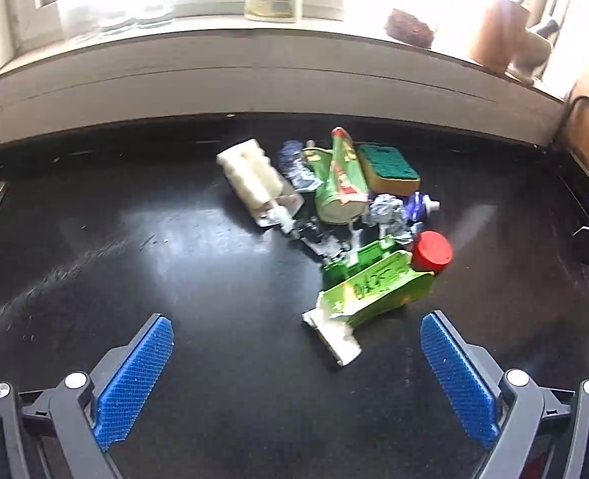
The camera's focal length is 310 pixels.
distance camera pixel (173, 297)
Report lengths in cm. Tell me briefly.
Looks like 28.4 centimeters.

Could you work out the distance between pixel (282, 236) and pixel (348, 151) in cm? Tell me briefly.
I get 15.0 centimeters.

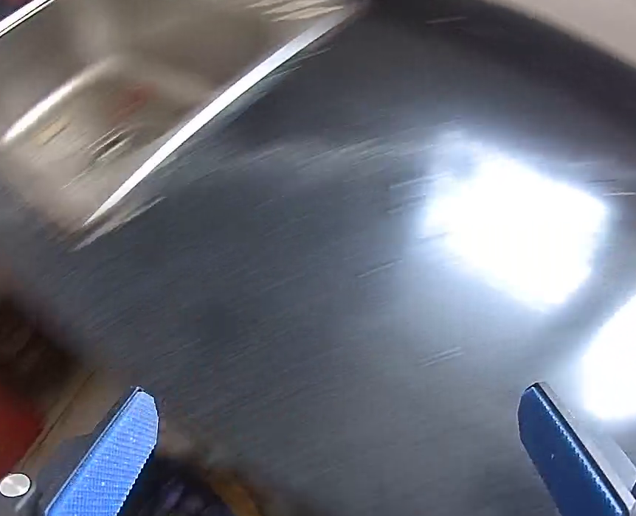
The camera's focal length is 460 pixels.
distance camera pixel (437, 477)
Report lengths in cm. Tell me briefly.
Looks like 21.1 centimeters.

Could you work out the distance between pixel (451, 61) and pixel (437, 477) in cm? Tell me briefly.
I get 38.6 centimeters.

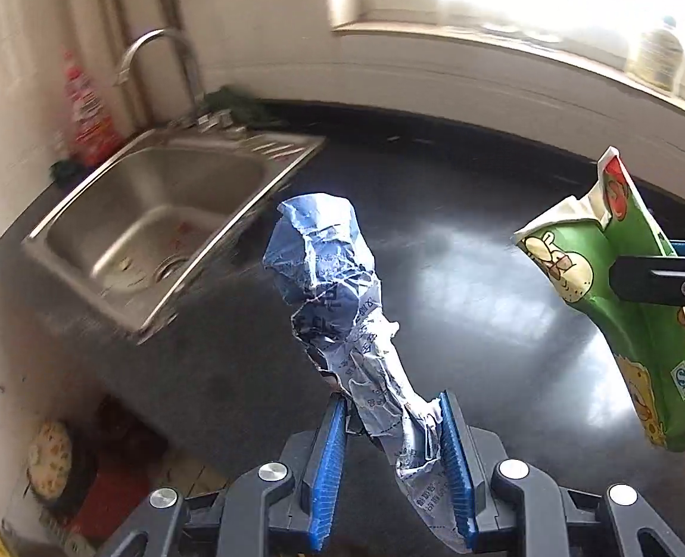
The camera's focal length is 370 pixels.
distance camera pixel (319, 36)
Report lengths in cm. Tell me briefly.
Looks like 48.7 centimeters.

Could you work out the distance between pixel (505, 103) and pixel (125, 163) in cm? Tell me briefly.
I get 72.0 centimeters.

